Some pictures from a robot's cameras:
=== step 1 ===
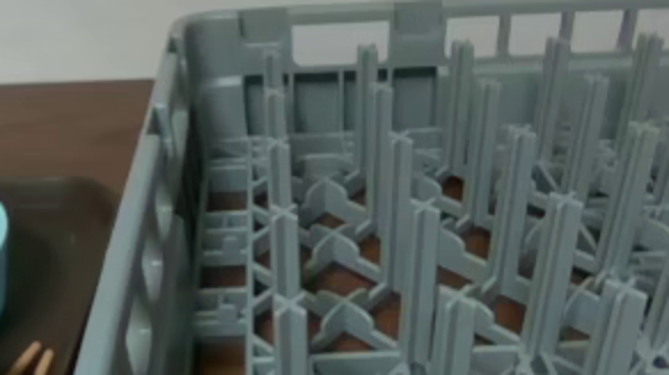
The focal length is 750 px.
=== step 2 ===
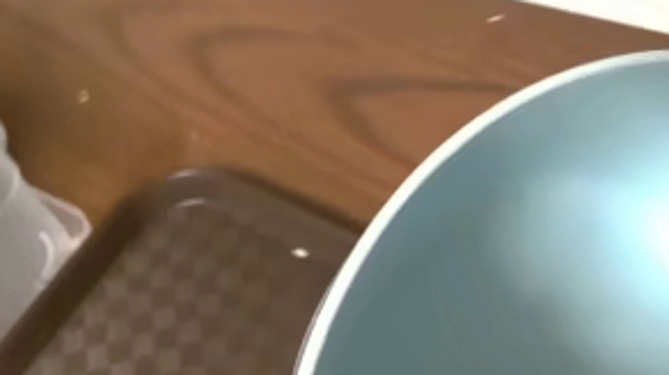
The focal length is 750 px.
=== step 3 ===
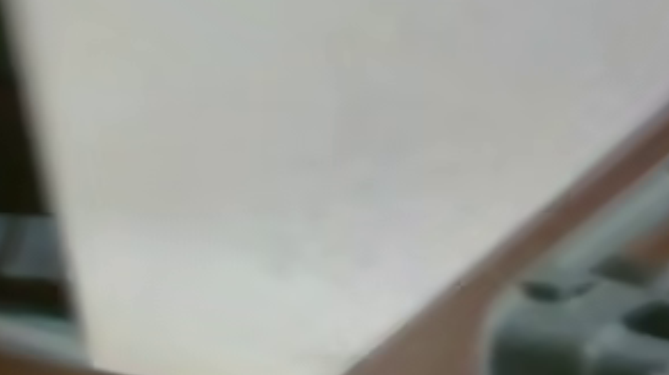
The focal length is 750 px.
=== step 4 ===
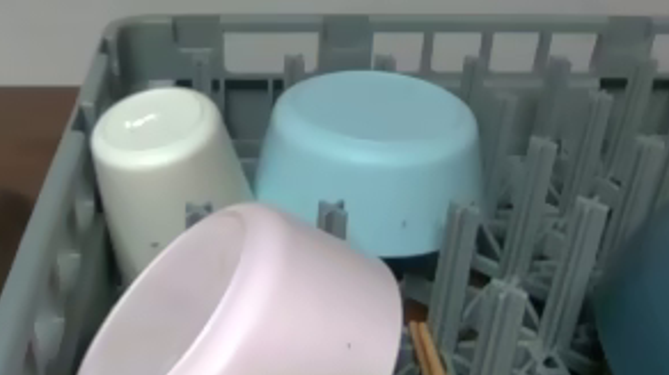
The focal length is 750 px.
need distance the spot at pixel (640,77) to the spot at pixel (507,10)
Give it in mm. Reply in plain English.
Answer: Straight-line distance, the spot at pixel (640,77) to the spot at pixel (507,10): 137 millimeters.
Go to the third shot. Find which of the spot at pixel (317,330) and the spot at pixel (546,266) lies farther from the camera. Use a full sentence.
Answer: Of the spot at pixel (317,330) and the spot at pixel (546,266), the camera is farther from the spot at pixel (317,330).
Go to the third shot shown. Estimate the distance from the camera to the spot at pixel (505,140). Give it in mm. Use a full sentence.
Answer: The distance from the camera to the spot at pixel (505,140) is 458 millimeters.
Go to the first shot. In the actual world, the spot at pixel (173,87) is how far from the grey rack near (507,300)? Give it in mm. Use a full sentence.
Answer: The vector from the spot at pixel (173,87) to the grey rack near (507,300) has a length of 189 millimeters.
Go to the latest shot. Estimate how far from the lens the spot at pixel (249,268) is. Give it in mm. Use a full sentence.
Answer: The spot at pixel (249,268) sits 207 millimeters from the camera.
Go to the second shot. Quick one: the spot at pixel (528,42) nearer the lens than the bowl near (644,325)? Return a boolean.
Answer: False
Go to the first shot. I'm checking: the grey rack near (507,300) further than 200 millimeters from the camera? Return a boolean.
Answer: True
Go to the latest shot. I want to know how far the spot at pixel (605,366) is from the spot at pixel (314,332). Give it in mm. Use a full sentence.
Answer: The distance of the spot at pixel (605,366) from the spot at pixel (314,332) is about 163 millimeters.
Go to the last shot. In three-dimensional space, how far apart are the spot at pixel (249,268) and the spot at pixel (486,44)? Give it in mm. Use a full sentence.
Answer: The actual distance between the spot at pixel (249,268) and the spot at pixel (486,44) is close to 325 millimeters.
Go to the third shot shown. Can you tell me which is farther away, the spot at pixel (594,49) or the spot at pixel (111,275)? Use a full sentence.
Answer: Of the spot at pixel (594,49) and the spot at pixel (111,275), the one with the larger depth is the spot at pixel (111,275).
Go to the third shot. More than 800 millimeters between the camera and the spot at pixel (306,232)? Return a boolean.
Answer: False
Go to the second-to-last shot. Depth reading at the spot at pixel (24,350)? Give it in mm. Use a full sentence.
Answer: The spot at pixel (24,350) appears at a camera distance of 1203 millimeters.
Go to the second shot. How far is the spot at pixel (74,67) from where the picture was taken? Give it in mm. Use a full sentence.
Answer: Measured from the camera, the spot at pixel (74,67) is 506 millimeters away.
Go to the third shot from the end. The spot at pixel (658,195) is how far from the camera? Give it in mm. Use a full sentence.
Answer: From the lens, the spot at pixel (658,195) is about 137 millimeters away.
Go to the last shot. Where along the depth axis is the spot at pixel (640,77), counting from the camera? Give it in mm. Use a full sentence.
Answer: The camera sees the spot at pixel (640,77) at a depth of 505 millimeters.
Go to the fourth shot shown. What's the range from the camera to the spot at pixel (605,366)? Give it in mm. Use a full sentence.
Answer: The range from the camera to the spot at pixel (605,366) is 313 millimeters.
